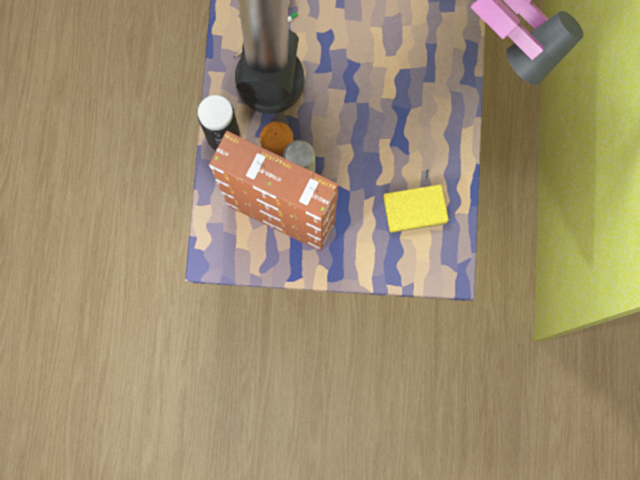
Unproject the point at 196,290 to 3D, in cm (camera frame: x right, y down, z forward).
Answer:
(-30.3, 12.4, 239.1)

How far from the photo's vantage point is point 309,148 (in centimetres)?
163.4

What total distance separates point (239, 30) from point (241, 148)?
437 mm

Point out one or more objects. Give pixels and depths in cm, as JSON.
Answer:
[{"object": "sponge", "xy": [415, 208], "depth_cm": 172.6}, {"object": "jar", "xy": [217, 119], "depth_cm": 162.3}]

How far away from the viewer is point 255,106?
69.01 inches

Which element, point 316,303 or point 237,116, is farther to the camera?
point 316,303

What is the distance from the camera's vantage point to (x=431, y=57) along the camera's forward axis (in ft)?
5.913

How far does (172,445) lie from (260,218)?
0.851 metres

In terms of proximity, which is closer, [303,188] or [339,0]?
[303,188]

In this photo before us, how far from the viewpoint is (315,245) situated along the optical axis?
1703 millimetres

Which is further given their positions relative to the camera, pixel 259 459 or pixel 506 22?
pixel 259 459

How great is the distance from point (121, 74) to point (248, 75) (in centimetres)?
93.3

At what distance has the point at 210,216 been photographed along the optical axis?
175.0cm

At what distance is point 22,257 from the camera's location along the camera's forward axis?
2.404 meters

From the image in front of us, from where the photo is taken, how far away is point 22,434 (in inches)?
91.73

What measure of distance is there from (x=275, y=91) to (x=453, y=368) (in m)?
0.971

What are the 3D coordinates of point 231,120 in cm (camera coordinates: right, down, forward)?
(-14.9, -20.1, 164.0)

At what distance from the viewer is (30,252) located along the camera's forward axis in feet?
7.895
